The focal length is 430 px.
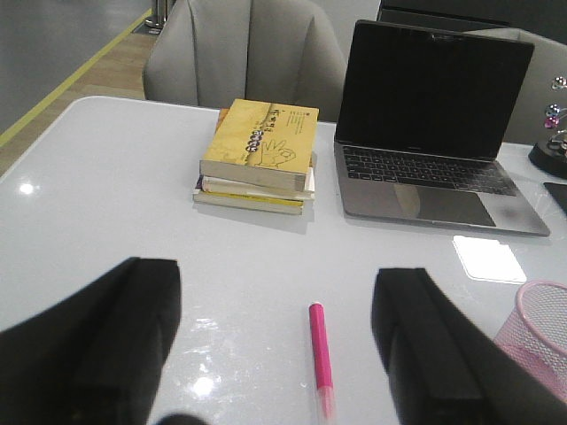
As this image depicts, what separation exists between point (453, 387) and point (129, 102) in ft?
2.777

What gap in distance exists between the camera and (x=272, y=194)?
1.968 ft

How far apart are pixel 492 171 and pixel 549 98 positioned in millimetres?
403

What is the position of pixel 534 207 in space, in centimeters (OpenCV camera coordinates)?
(40.3, 2.4, 70.6)

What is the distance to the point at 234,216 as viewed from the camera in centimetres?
59.2

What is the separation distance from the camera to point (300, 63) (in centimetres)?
106.6

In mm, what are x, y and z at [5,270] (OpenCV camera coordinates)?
(-299, 83, 471)

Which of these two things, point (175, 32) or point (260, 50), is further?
point (260, 50)

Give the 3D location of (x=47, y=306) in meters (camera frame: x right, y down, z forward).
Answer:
(-0.238, 0.115, 0.441)

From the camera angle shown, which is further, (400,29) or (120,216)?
(400,29)

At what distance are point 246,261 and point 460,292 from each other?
26.0cm

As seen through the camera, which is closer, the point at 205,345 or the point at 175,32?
the point at 205,345

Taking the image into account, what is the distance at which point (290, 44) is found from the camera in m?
1.058

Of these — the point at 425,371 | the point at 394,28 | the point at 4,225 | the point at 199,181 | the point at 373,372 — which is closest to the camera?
the point at 425,371

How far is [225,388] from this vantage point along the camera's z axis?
394 mm

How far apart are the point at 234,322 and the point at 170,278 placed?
370 mm

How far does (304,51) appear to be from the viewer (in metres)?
1.056

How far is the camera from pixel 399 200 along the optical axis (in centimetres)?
65.5

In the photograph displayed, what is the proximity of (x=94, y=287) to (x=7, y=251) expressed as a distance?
0.488 metres

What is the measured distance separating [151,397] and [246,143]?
1.802 feet

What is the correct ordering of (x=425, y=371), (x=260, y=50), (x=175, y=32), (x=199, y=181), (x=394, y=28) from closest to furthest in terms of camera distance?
1. (x=425, y=371)
2. (x=199, y=181)
3. (x=394, y=28)
4. (x=175, y=32)
5. (x=260, y=50)

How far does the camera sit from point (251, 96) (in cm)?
112.7

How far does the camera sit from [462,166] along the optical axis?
2.504 ft
